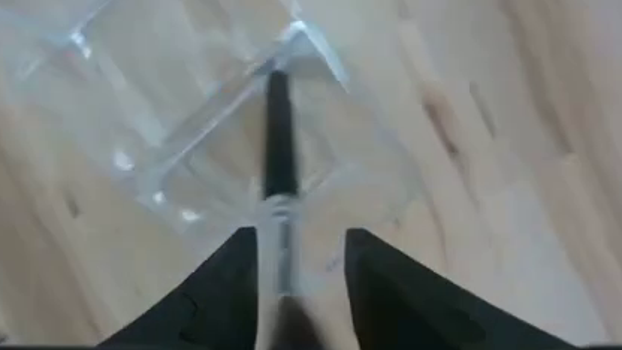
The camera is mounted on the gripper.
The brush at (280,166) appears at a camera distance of 20.6 cm.
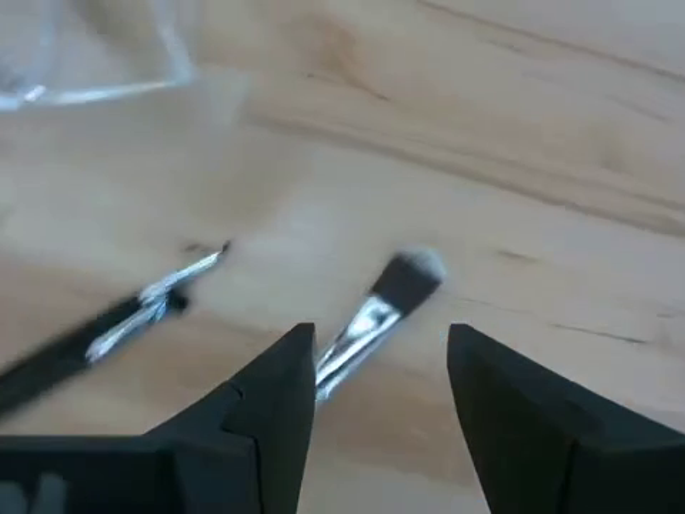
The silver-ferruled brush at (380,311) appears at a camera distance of 17.1 cm.
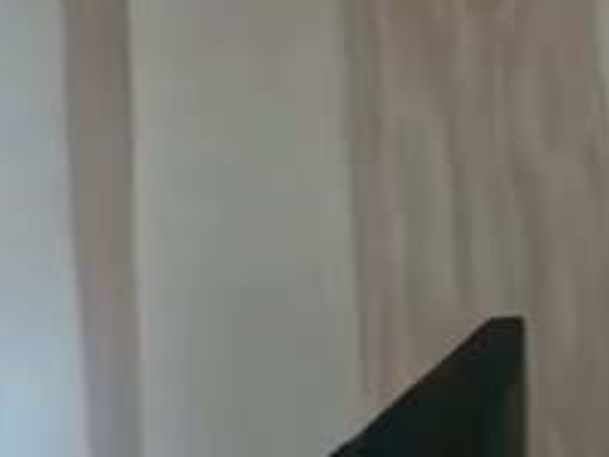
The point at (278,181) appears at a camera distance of 17.5 cm.
